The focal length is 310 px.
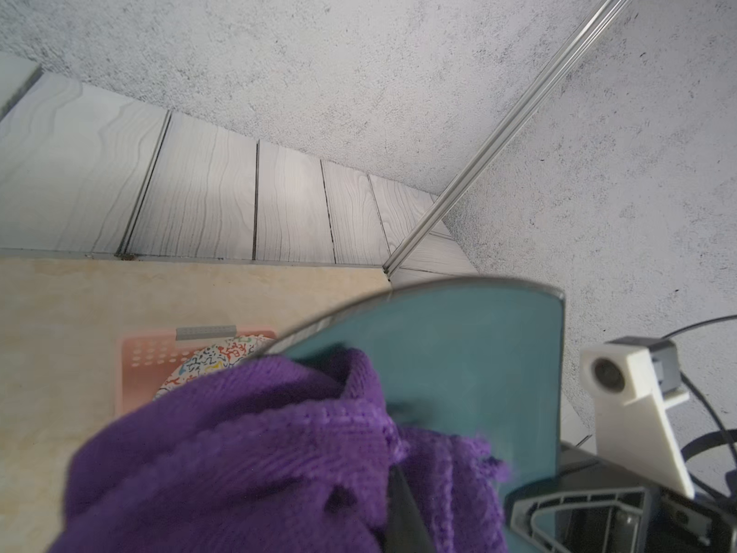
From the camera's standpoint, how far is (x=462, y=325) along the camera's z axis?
112mm

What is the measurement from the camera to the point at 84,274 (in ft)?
1.436

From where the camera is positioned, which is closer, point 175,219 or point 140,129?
point 140,129

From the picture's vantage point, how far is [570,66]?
0.628 metres

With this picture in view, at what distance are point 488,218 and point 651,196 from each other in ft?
0.924

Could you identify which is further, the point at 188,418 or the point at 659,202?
the point at 659,202

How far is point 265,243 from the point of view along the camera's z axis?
0.643 m

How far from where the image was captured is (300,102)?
0.486 metres

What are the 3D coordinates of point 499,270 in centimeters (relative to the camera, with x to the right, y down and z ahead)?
(31.1, -1.2, 75.6)

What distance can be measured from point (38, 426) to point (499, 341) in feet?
1.587

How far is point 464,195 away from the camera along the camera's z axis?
2.638ft

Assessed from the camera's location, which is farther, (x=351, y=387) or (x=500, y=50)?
(x=500, y=50)

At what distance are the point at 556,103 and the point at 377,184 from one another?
38.8 cm

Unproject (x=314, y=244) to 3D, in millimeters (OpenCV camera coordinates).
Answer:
(-129, -68, 738)

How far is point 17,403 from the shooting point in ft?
1.053

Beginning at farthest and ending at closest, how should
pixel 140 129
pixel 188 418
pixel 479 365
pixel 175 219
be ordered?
pixel 175 219 → pixel 140 129 → pixel 479 365 → pixel 188 418

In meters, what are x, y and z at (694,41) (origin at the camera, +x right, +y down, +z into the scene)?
(0.513, -0.349, 0.533)

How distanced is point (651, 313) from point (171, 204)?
0.839 metres

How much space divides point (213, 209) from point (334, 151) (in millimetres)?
238

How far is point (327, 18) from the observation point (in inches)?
16.37

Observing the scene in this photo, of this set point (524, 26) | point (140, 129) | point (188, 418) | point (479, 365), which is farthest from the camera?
point (524, 26)

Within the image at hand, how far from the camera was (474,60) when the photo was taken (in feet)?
1.839

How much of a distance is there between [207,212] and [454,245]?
0.587 m
